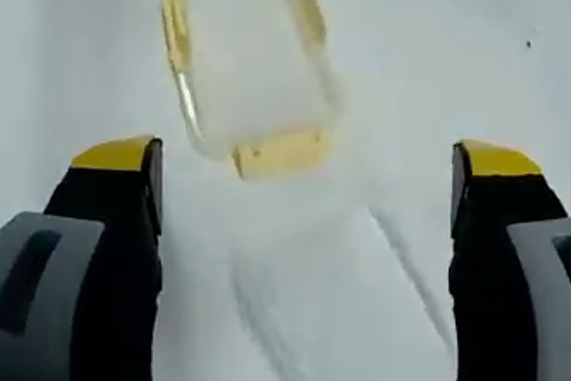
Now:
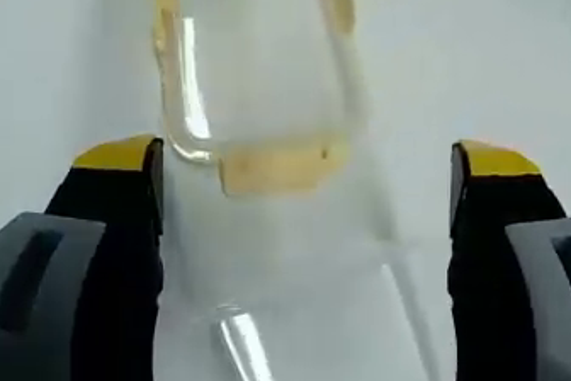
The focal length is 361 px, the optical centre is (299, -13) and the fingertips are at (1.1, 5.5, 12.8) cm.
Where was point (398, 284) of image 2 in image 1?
[392, 241]
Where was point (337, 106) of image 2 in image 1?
[321, 103]
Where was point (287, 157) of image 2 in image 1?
[288, 143]
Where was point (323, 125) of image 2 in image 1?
[312, 117]
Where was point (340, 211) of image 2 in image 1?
[335, 185]
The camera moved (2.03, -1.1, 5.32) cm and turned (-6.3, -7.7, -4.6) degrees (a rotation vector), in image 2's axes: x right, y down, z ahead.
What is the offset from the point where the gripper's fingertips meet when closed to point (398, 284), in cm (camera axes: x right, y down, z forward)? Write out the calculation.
In image 1: (392, 241)
Lens distortion: too large to triangulate
Depth ≈ 13.9 cm
Right of the camera ≈ 5.3 cm
Down from the camera ≈ 16.0 cm
From the fingertips = (right, down, depth) - fingertips = (5.3, 16.0, 13.9) - (1.1, 5.5, 12.8) = (4.2, 10.5, 1.1) cm
Between the fingers? no
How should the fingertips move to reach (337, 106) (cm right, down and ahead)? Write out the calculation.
In image 1: (321, 103)
Lens distortion: small
Corrected for the turn = (321, 103) rotated by (6.3, 7.7, 4.6) degrees = (361, 65)
Parallax in y = 65 - 106 = -41 px
Pixels from centre = 65 - (-13) = 78 px
Depth = (focal length × move down - pixels from centre × move ahead) / parallax = (361 × (-1.1) - 78 × 5.32) / (-41) = (-397.1 - 414.96) / (-41) = -812.06 / (-41) = 19.8 cm
Right of the camera ≈ 2.2 cm
Down from the camera ≈ 6.8 cm
From the fingertips = (right, down, depth) - fingertips = (2.2, 6.8, 19.8) - (1.1, 5.5, 12.8) = (1.1, 1.3, 7.0) cm
Between the fingers? no
